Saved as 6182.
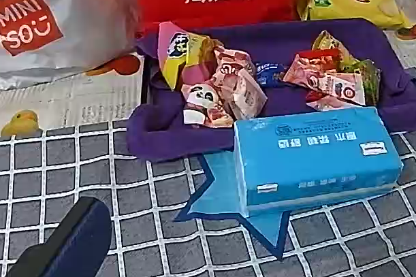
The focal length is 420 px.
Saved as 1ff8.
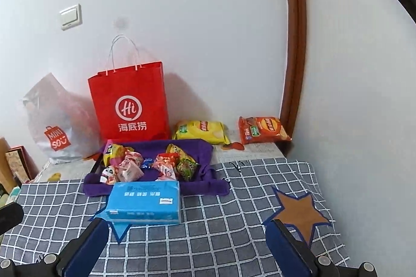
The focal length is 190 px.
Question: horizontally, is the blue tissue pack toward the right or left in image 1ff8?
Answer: Left.

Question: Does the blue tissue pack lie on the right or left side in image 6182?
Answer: Right.

